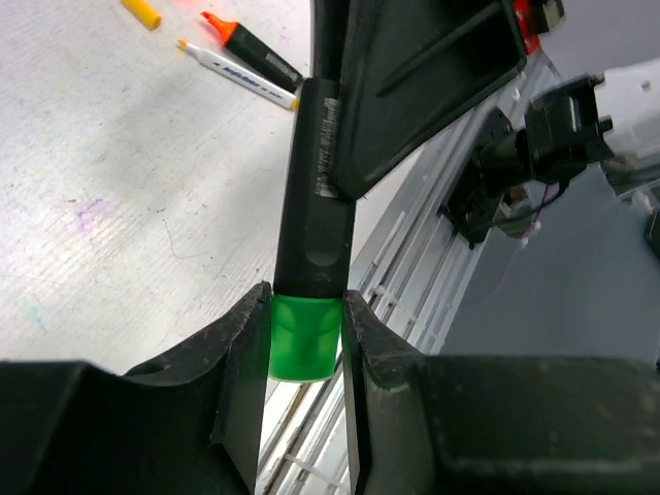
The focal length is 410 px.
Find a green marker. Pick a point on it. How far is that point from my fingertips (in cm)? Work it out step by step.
Where the fingertips would meet: at (307, 297), depth ≈ 14.9 cm
Green marker: at (312, 265), depth ≈ 13.7 cm
Forward = object depth − fingertip depth = 13.7 − 14.9 = -1.2 cm
Right of the fingertips ≈ 0.2 cm
Down from the fingertips ≈ -1.2 cm
Distance = √(forward² + right² + down²) = √((-1.2)² + 0.2² + (-1.2)²) = 1.7 cm
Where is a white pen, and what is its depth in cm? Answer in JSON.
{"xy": [217, 62], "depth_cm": 34.1}
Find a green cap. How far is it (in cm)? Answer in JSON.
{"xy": [305, 324], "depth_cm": 13.9}
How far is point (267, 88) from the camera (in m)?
0.360
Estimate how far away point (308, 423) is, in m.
0.335
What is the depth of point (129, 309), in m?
0.279
